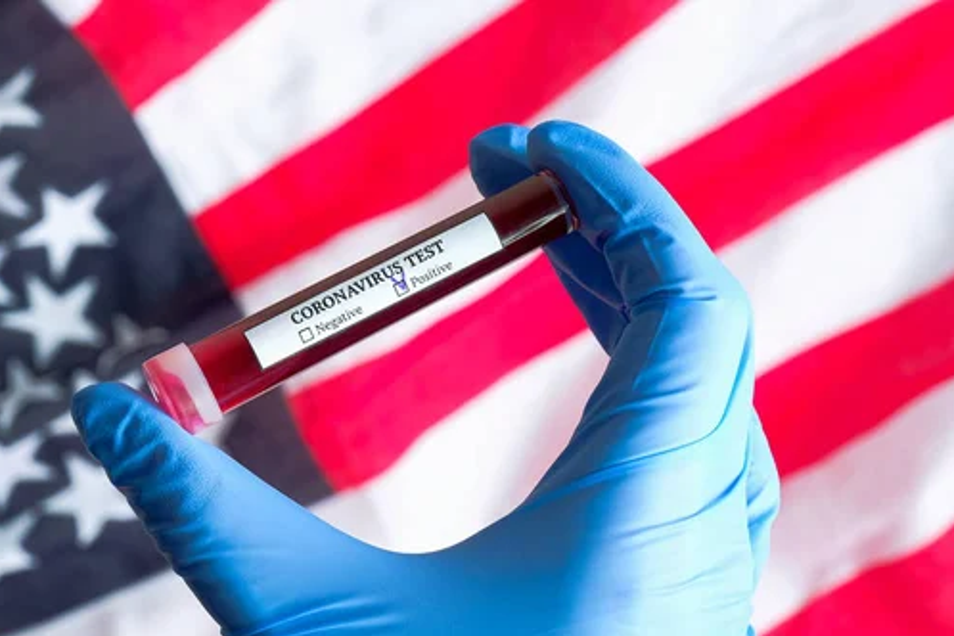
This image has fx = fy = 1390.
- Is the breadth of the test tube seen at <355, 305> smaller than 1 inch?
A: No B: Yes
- B
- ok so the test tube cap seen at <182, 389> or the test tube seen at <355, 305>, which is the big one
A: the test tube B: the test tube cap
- A
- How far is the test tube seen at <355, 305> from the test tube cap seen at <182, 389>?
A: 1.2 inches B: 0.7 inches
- A
